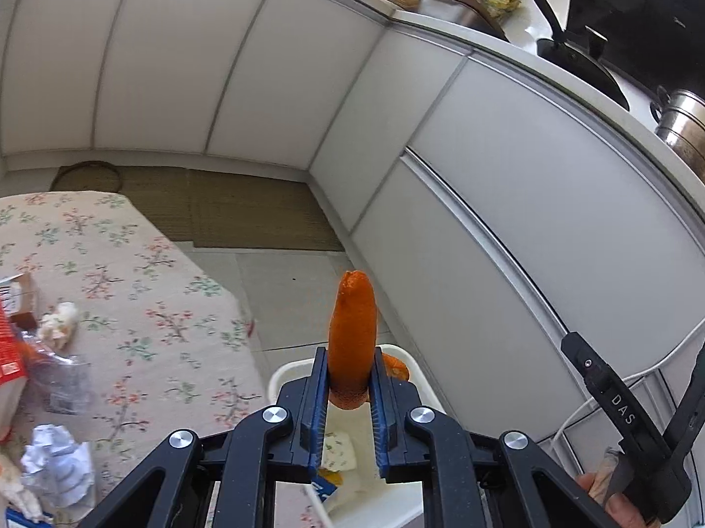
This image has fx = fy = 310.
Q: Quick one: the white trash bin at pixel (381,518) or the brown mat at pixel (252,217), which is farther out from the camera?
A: The brown mat
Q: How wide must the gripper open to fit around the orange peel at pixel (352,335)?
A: 0.6 inches
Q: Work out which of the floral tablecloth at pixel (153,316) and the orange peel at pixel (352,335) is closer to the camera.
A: The orange peel
